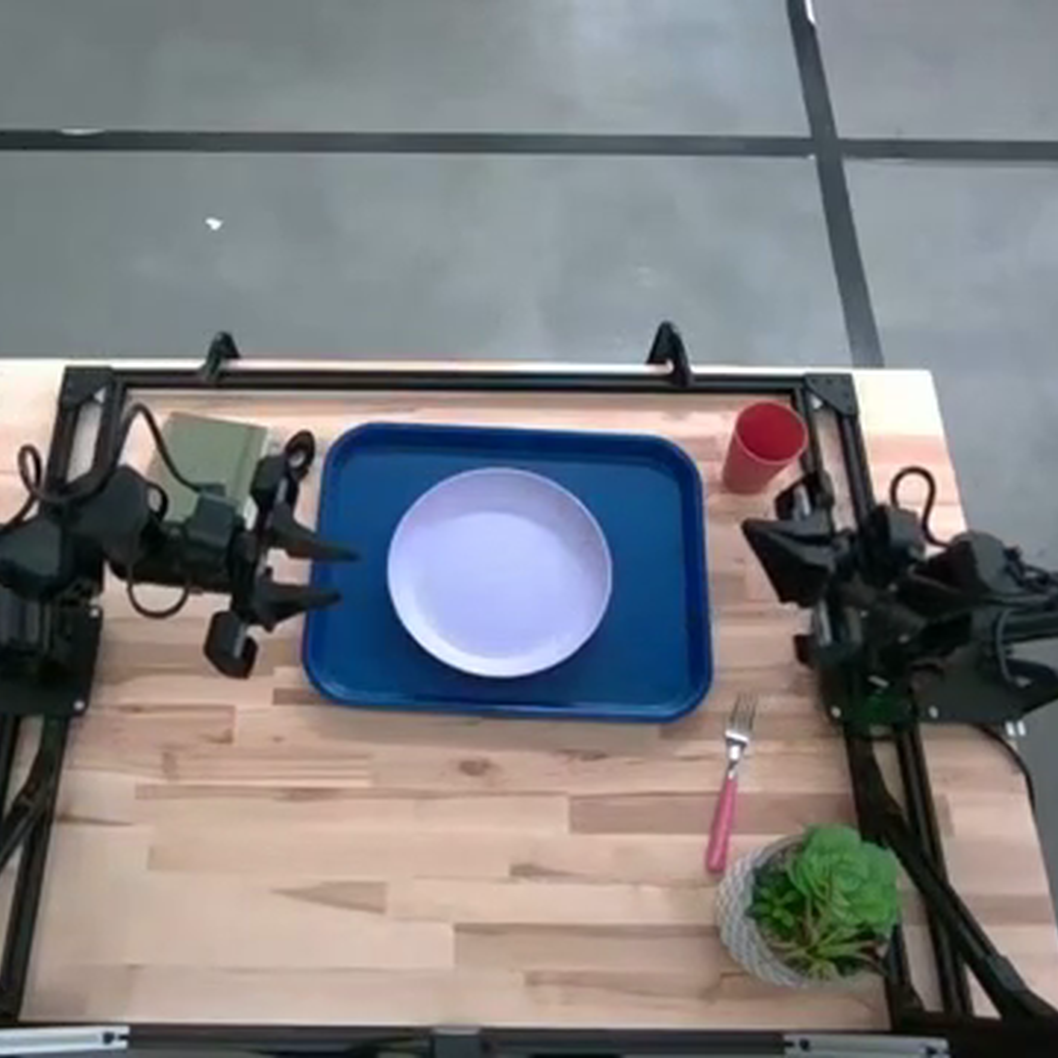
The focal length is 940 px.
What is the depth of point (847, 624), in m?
0.735
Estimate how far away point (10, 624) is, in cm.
89.0
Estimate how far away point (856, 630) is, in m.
0.733
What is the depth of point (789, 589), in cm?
79.3
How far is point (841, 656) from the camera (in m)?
0.746
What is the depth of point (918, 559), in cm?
73.8
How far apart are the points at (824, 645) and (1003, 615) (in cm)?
22.5
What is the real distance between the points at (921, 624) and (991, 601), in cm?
6.9
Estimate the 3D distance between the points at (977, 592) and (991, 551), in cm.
3.7
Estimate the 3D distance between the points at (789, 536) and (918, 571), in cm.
10.1
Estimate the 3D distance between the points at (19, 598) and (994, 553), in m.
0.880
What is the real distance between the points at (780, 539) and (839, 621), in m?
0.081
